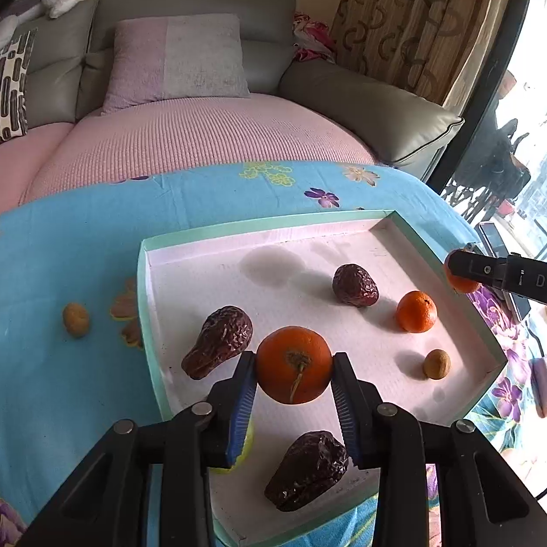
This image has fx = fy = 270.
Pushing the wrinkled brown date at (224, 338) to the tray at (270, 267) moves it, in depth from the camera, farther
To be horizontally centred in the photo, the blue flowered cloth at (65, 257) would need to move right.
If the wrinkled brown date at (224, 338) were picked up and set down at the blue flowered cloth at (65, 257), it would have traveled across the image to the left.
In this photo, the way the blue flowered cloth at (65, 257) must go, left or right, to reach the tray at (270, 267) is right.
